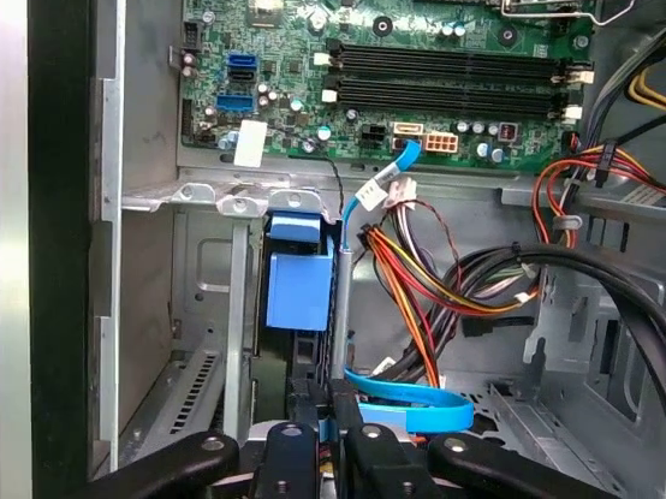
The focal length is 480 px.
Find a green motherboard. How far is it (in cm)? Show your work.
Position in the image: (361, 36)
Opposite edges: (184, 29), (588, 50)
Size in the image = sqrt((588 - 184)^2 + (50 - 29)^2) = 405 px
Real size ≈ 24.0 cm
Distance = focal length * real size / size in the image = 480 * 24.0 / 405 = 28.4 cm
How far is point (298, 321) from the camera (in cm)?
16.3
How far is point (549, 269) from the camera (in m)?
0.257
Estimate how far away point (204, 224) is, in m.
0.315
